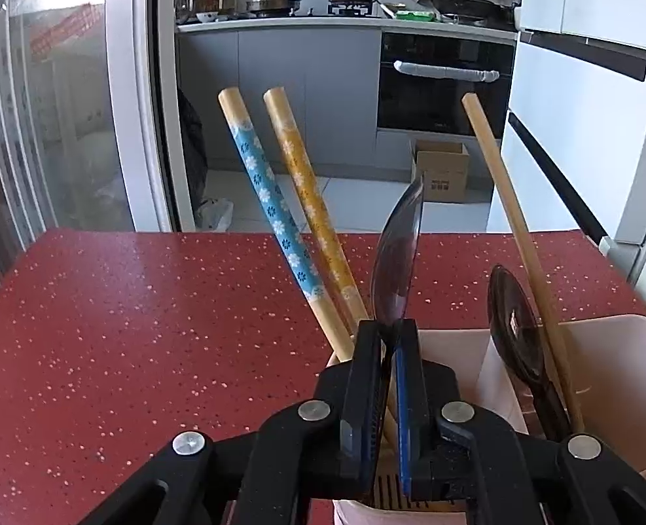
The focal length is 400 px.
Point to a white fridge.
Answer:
(603, 108)

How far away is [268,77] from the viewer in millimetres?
1750

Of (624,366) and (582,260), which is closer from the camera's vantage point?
(624,366)

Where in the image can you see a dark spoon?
(396, 265)

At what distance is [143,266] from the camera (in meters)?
0.427

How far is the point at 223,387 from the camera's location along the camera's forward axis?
292mm

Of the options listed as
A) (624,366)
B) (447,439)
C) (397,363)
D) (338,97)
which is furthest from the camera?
(338,97)

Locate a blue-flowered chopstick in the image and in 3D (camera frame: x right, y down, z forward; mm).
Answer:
[269, 199], at (-19, -21, 137)

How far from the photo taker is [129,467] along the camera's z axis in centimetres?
23.0

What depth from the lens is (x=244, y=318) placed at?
357 millimetres

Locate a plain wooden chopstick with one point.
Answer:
[508,206]

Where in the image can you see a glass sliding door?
[27,75]

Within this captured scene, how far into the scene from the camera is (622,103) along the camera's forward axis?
43.3 cm

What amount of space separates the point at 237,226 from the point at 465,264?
4.317 feet

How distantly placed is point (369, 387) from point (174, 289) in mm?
343

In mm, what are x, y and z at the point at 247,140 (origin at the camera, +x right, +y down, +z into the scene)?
(-27, -41, 133)

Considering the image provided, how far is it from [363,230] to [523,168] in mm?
726

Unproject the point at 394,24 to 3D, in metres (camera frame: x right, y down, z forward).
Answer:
(0.275, -1.014, 1.494)

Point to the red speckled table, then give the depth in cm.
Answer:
(92, 337), 33.2 cm

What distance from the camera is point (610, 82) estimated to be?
464 millimetres

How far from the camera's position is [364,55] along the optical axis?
160.1 cm

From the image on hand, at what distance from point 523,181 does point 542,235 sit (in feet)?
1.990
